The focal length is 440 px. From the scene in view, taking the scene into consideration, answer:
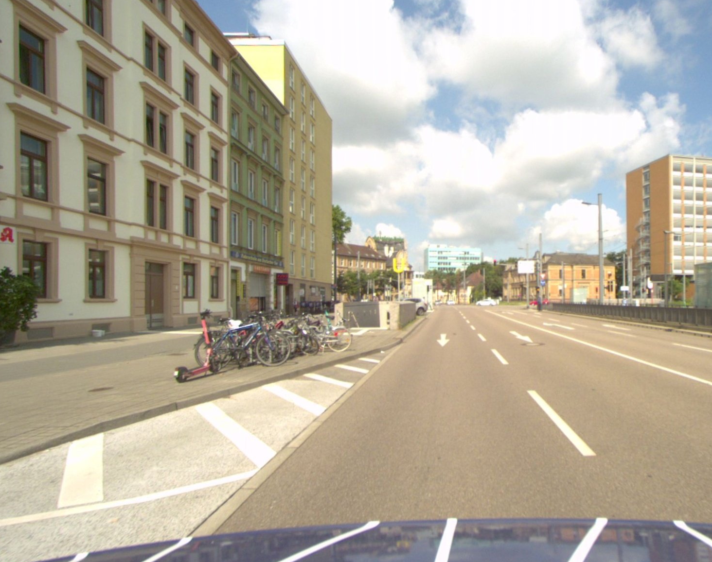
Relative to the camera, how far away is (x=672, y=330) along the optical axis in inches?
697

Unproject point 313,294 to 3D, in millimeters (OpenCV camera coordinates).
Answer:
(-3502, 1419, 46240)

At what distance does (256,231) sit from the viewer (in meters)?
33.7

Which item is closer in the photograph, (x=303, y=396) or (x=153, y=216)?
(x=303, y=396)

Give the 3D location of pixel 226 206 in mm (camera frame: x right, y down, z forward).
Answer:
(-7300, -4464, 29688)

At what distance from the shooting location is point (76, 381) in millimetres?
10263

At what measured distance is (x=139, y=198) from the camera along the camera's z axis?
2179 cm

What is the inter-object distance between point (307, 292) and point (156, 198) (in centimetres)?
2236

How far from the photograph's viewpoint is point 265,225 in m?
35.7

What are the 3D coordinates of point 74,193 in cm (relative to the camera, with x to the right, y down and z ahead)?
(-967, -310, 1879)

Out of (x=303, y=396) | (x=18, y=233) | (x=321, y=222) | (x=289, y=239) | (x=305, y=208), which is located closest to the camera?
(x=303, y=396)

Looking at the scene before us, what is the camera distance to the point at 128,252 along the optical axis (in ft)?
70.0

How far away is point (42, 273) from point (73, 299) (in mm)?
1312

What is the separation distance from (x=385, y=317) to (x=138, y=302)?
15.6 m

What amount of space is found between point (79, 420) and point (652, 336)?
17585 millimetres

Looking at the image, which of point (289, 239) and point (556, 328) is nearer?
point (556, 328)

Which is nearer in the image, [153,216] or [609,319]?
[153,216]

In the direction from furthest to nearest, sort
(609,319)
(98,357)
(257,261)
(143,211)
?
1. (257,261)
2. (609,319)
3. (143,211)
4. (98,357)

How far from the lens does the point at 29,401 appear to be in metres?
8.17

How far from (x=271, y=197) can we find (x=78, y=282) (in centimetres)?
1900

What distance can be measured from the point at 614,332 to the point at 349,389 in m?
14.4

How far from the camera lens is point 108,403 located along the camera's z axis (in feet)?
24.6

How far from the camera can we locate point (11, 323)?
585 inches
